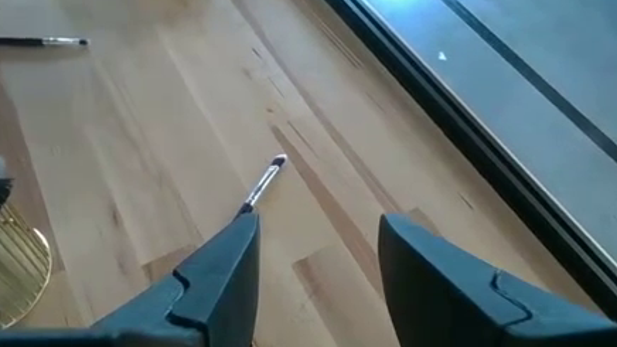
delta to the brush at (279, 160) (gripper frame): left: 1.4cm / down: 7.9cm / forward: 24.5cm
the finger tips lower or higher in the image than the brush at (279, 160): lower
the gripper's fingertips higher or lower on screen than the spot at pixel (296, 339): higher
